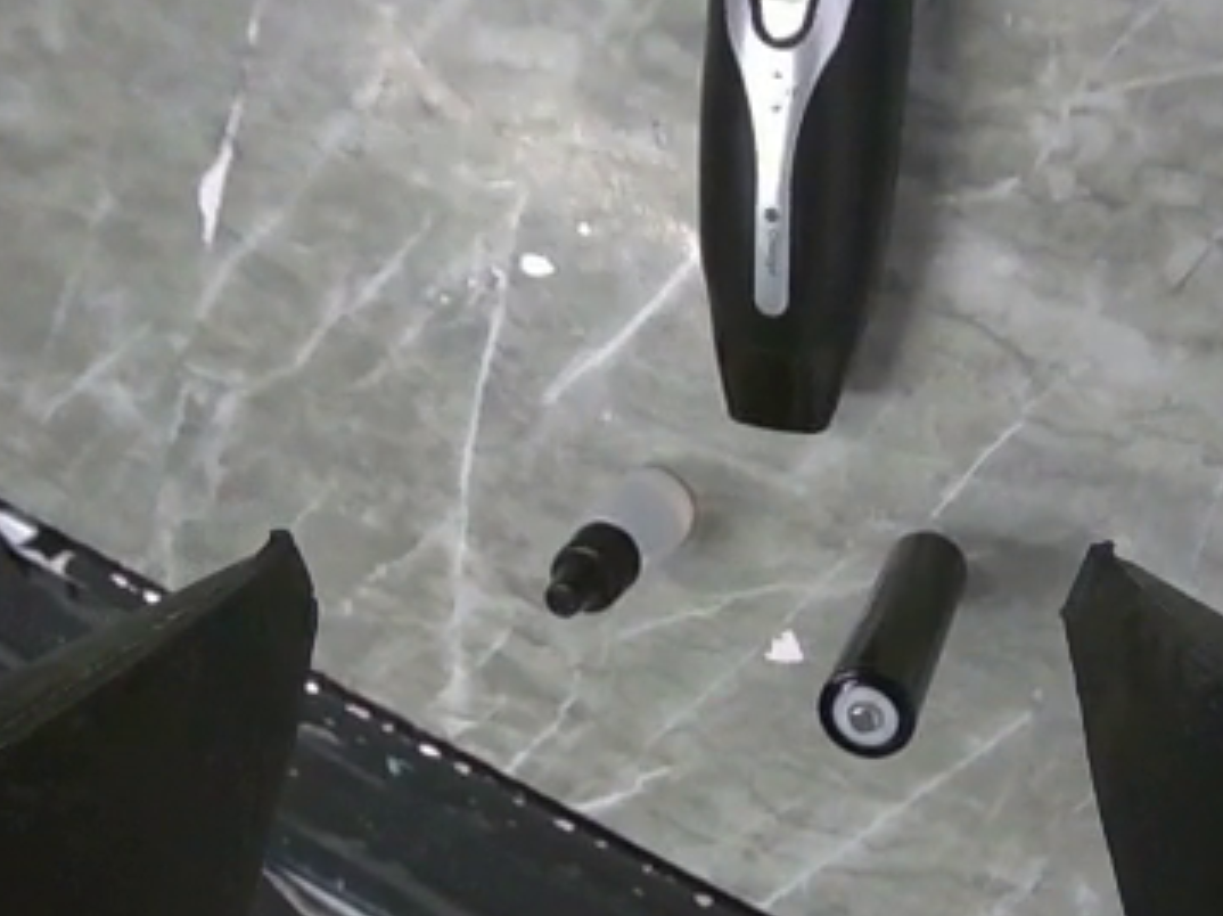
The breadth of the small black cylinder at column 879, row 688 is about 16 millimeters.
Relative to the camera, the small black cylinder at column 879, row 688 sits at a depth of 240 millimeters.
